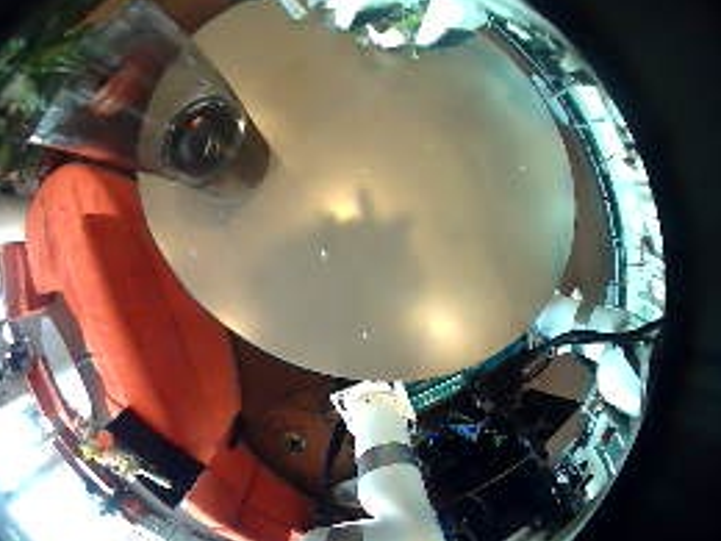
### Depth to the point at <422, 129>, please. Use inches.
11

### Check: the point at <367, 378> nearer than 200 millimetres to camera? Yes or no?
No.

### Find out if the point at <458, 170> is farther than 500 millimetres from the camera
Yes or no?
No.

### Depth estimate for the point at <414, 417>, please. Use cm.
38

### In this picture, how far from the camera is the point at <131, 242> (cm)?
46

